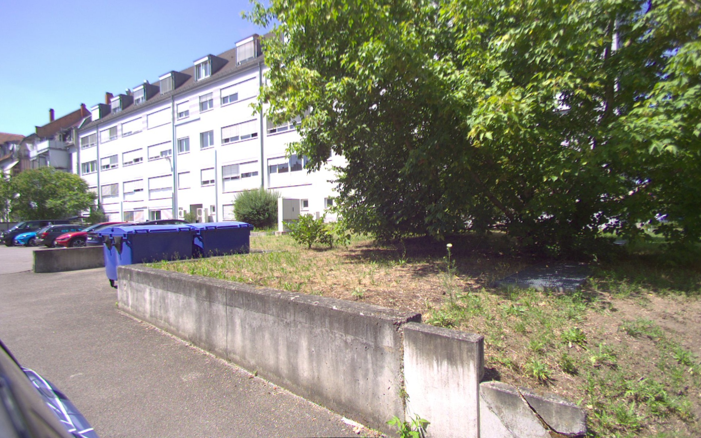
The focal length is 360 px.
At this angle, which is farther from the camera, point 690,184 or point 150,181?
point 150,181

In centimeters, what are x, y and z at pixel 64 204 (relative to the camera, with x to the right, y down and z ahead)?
(-3158, -138, 4097)

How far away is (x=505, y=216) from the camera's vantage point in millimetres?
5172

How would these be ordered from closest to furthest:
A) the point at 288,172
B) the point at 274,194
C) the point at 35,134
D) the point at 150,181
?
the point at 274,194
the point at 288,172
the point at 150,181
the point at 35,134

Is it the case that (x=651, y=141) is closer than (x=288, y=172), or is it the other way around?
(x=651, y=141)

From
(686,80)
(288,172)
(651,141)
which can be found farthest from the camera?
(288,172)

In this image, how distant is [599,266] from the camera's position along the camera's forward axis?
180 inches

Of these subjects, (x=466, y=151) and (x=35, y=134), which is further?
(x=35, y=134)

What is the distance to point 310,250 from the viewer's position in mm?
7787

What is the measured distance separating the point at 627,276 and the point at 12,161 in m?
72.0

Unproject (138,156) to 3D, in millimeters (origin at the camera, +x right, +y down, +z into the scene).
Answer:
(-20944, -6115, 37034)

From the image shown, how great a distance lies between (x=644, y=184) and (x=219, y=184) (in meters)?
29.0

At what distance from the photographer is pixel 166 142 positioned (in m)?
34.1

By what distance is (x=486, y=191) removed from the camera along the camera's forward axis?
5.02 m

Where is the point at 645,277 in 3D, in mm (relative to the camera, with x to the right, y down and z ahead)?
(3163, 612, 3832)

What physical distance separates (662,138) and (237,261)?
5.69 m

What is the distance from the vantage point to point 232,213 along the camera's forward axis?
24.9 meters

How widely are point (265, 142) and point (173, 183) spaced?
12.1m

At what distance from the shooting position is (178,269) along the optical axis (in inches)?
211

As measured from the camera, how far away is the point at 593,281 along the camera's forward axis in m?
3.65

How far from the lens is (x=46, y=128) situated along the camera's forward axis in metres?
53.7

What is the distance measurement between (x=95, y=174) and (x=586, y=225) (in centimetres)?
4979

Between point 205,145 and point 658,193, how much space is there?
3260 centimetres
